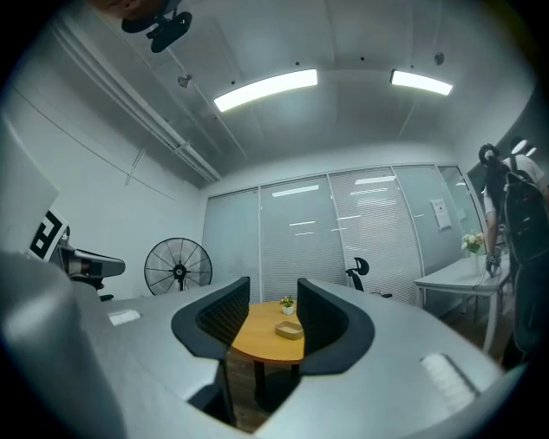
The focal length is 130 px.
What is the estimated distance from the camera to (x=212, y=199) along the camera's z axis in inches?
89.94

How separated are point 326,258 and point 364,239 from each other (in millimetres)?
523

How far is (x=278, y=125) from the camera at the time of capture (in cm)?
211.9

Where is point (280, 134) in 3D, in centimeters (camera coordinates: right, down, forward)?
(11.7, -162.5, 226.1)

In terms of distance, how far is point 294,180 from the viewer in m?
1.922

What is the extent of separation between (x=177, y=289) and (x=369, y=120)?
4.003 metres

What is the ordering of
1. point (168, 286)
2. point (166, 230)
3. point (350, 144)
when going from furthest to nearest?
point (350, 144) → point (166, 230) → point (168, 286)

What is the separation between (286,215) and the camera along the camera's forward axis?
5.862 ft

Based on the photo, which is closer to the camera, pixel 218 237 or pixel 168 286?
pixel 168 286

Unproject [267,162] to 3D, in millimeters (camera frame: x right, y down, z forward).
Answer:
(-120, -980, 2154)

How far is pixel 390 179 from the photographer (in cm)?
150.5

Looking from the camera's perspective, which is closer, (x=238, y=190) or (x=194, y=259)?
(x=194, y=259)

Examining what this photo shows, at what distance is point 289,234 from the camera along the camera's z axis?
1.700m

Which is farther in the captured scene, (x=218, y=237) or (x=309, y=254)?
(x=218, y=237)

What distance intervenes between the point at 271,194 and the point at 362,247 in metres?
1.418

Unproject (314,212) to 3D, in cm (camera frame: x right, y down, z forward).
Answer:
(52.6, -8.5, 169.0)

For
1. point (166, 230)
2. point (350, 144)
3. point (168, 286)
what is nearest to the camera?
point (168, 286)

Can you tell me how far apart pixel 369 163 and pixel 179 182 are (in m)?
3.166

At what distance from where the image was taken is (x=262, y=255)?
171.1 centimetres

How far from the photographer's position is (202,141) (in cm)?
226.8

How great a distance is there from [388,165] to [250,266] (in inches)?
100.23

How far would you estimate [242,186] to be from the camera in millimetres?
2156

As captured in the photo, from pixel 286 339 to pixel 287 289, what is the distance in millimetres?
997
